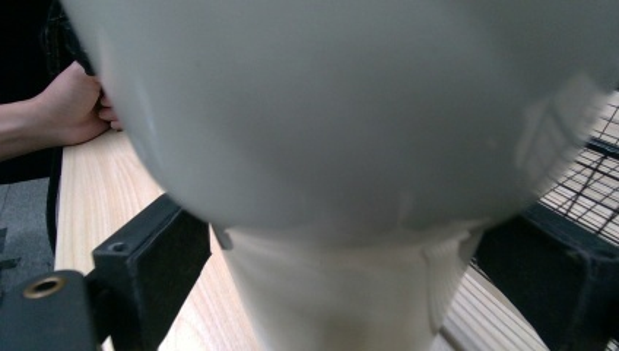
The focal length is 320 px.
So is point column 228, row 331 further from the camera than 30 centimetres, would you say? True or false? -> False.
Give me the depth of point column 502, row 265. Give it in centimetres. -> 8 centimetres.
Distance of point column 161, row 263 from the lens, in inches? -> 3 inches.
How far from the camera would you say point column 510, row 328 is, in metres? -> 0.17 metres.
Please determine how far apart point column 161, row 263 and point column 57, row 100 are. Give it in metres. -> 0.33 metres.
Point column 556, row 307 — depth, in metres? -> 0.06 metres.
